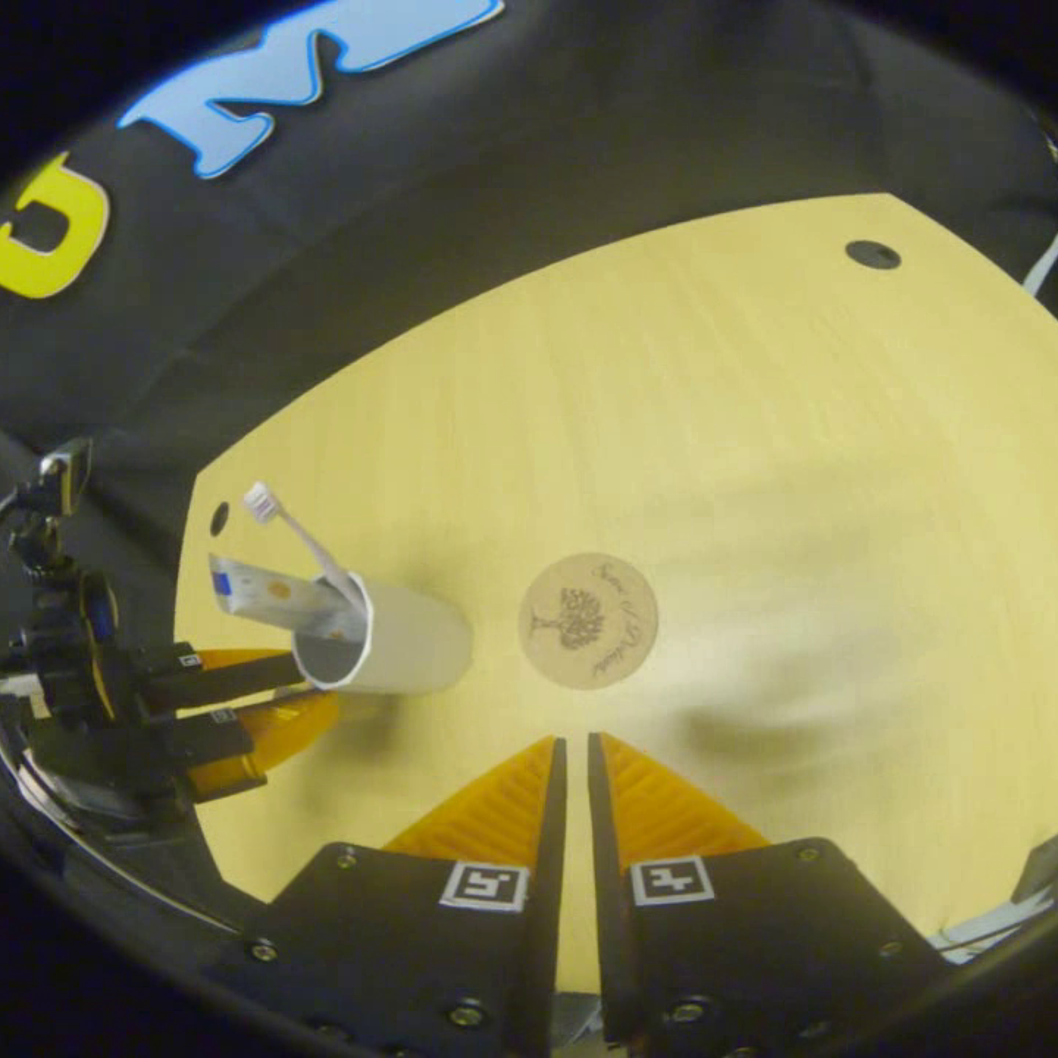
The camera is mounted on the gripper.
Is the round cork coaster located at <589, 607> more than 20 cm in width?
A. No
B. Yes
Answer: A
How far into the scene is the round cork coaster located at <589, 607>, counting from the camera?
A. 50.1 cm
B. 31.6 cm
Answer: B
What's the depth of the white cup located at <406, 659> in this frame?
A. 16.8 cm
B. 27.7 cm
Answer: B
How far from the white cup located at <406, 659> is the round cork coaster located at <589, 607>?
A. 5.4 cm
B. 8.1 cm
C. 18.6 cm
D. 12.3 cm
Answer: D
